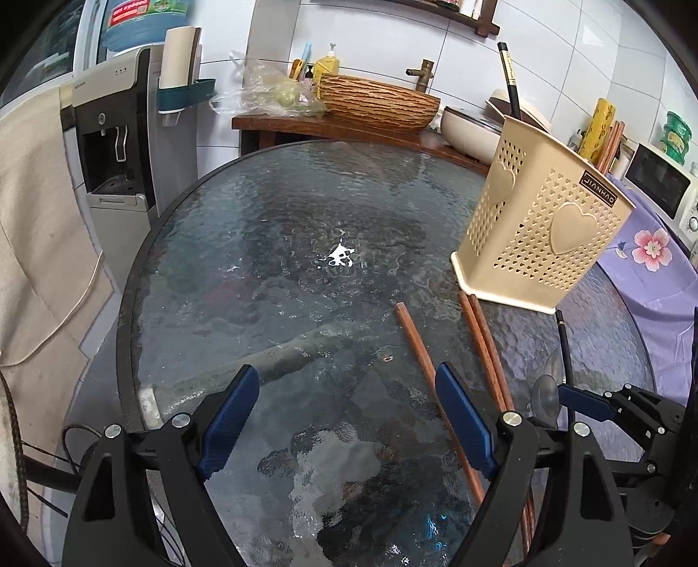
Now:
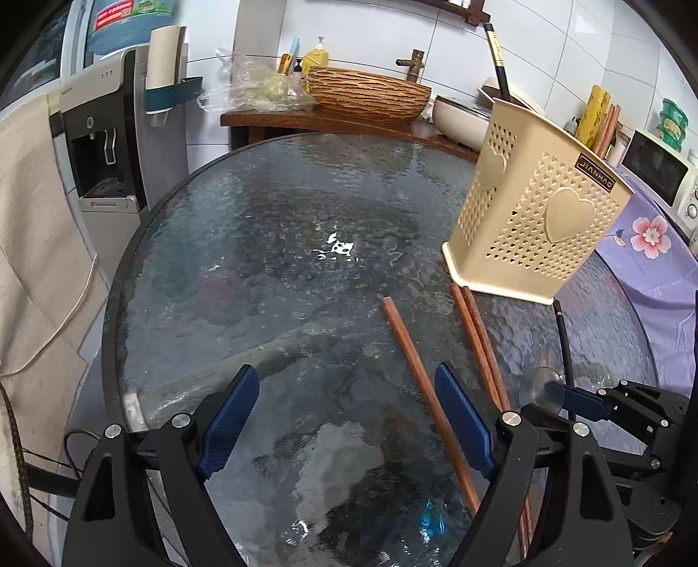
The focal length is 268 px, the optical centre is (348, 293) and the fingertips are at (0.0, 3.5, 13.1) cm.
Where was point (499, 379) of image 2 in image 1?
[504, 383]
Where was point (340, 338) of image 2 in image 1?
[356, 340]
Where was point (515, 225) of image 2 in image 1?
[522, 237]
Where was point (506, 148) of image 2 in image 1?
[515, 164]
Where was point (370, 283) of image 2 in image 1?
[383, 289]
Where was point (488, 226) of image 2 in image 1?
[496, 238]
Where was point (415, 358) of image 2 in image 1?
[427, 361]
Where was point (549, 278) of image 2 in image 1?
[552, 288]
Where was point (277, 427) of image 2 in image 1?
[295, 423]
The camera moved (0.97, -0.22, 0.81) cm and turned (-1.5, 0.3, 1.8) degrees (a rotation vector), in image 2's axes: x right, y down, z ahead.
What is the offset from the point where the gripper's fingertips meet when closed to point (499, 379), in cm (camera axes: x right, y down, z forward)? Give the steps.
Match in image 1: (504, 383)
Lens distortion: too large to triangulate
Depth by eye ≈ 15.4 cm
Right of the camera ≈ 10.2 cm
Down from the camera ≈ 5.8 cm
From the fingertips = (right, down, depth) - fingertips = (10.2, 5.8, 15.4) - (0.0, 3.5, 13.1) = (10.2, 2.3, 2.3) cm
Between the fingers? no
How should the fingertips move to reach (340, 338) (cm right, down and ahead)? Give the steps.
Match in image 1: (356, 340)
Lens distortion: small
With the camera's turn undone = (356, 340) rotated by (1.5, -0.3, -1.8) degrees = (356, 333)
Shift in x = 356 - 340 = 16 px
Pixels from centre = 356 - 348 = 8 px
Depth = (focal length · move right - pixels from centre · move ahead) / shift = (268 · 0.97 - 8 · 0.81) / 16 = (259.96 - 6.48) / 16 = 253.48 / 16 = 15.8 cm
Right of the camera = (x - centre x) · depth / focal length = (340 - 348) · 15.8 / 268 = -0.5 cm
Down from the camera = (y - centre y) · depth / focal length = (338 - 293) · 15.8 / 268 = 2.7 cm
From the fingertips = (right, down, depth) - fingertips = (-0.5, 2.7, 15.8) - (0.0, 3.5, 13.1) = (-0.5, -0.8, 2.7) cm
Between the fingers? no
